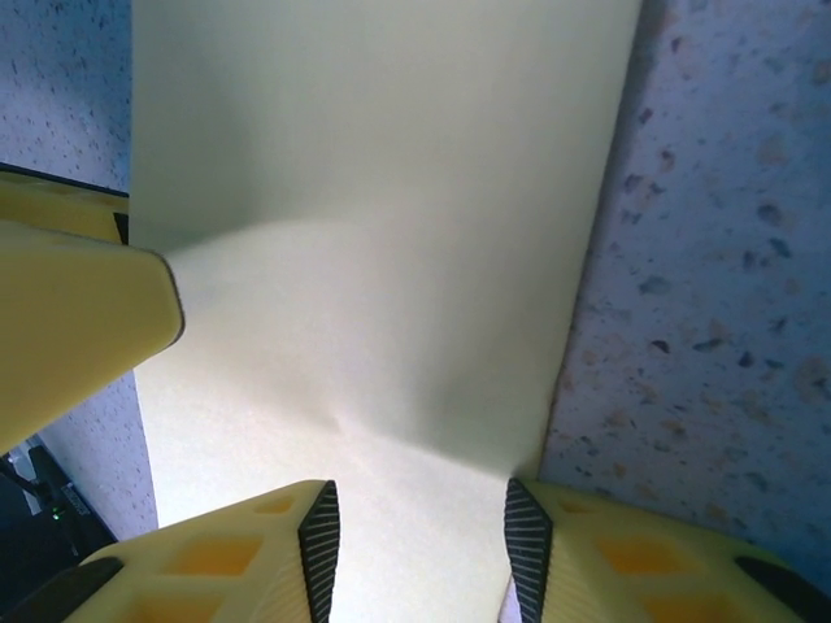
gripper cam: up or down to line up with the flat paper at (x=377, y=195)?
Aiming the end effector at the flat paper at (x=377, y=195) requires, in the camera image, a move up.
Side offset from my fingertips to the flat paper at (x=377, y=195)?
To be in line with the flat paper at (x=377, y=195), the fingertips should slide 0.9cm to the left.
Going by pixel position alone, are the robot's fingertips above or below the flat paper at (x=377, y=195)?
In the image, the robot's fingertips are below the flat paper at (x=377, y=195).
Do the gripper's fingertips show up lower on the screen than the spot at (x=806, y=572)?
No.
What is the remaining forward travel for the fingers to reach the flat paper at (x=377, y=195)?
Ignoring sideways offset, the flat paper at (x=377, y=195) is ahead of the fingertips along the tool axis by 2.2cm.
